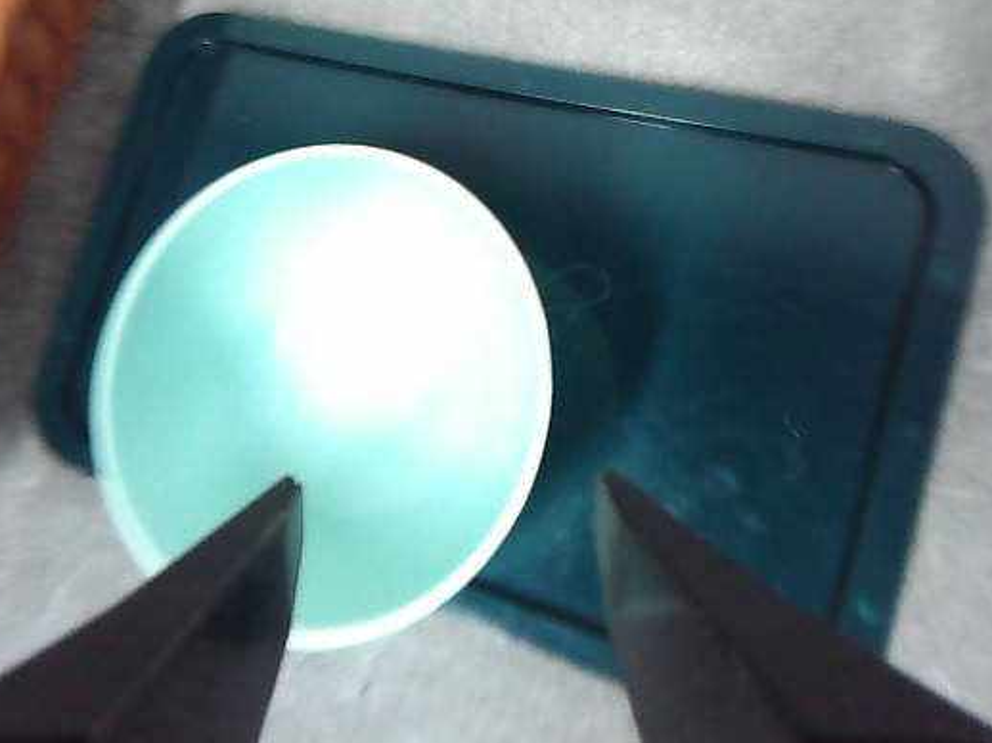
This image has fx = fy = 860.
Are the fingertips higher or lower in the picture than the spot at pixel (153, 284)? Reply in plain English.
The fingertips are lower in the picture.
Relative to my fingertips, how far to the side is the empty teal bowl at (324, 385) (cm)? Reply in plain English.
3.8cm to the left to line up with the empty teal bowl.
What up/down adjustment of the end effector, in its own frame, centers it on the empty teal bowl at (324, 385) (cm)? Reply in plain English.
For the arm to point straight at the empty teal bowl at (324, 385), its up/down shift in the gripper's own frame is 5.1cm down.
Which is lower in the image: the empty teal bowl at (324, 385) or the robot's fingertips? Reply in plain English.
In the image, the robot's fingertips appear lower than the empty teal bowl at (324, 385).
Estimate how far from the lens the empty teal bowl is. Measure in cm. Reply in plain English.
It's roughly 26.8cm from the lens.
